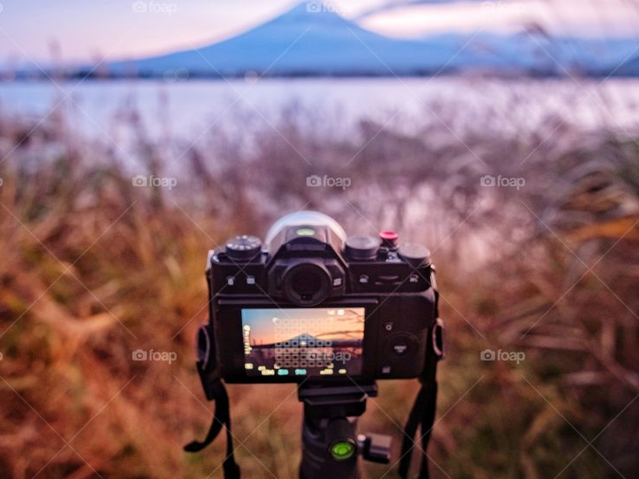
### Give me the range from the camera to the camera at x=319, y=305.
Approximately 30.4 centimetres

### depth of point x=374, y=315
Approximately 31.2 centimetres

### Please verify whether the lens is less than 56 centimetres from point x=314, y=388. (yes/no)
Yes

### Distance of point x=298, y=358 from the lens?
Approximately 31.1 centimetres

